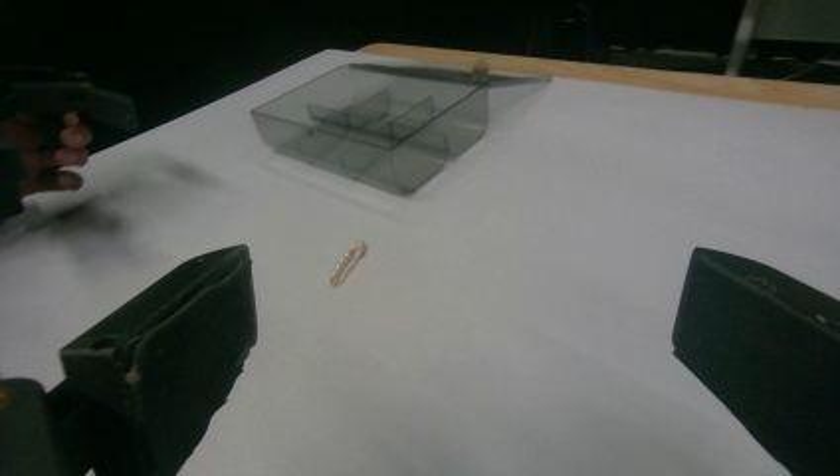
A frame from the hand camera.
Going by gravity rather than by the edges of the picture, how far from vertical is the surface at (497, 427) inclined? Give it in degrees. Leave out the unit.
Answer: 90
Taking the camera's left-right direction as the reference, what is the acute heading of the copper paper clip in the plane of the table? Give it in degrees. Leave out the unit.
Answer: 69
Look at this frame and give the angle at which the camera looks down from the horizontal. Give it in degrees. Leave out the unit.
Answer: 40
